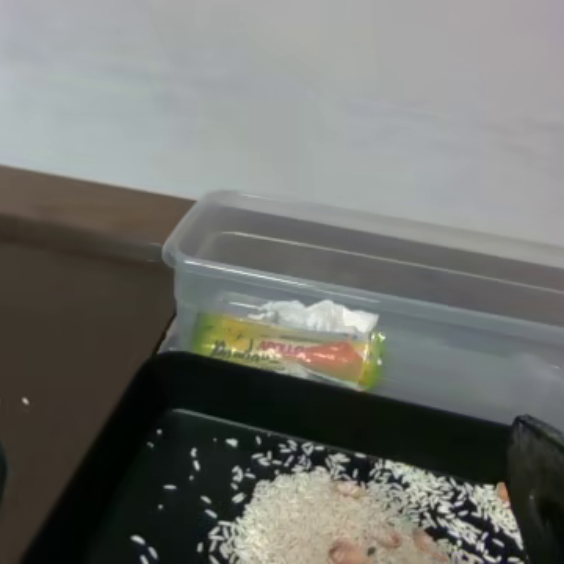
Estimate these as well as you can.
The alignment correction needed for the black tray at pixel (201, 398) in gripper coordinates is 1.1 in left and 5.1 in down.
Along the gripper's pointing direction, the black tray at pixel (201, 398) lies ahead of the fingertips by 7.4 in.
